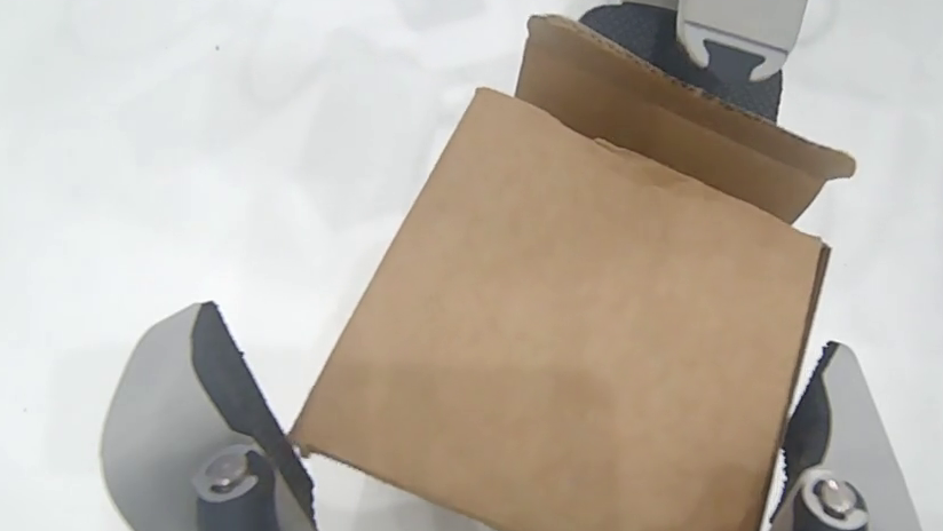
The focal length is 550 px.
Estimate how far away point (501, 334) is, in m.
0.100
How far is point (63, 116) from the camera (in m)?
0.181
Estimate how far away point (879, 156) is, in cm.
24.0
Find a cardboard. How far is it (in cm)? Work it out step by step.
Pixel: (568, 351)
Endpoints: (405, 221), (793, 383)
Size in the image = √((793 - 405)² + (383 - 221)²) = 420 px
True size ≈ 8.2 cm
Depth = focal length × true size / size in the image = 550 × 8.2 / 420 = 10.7 cm
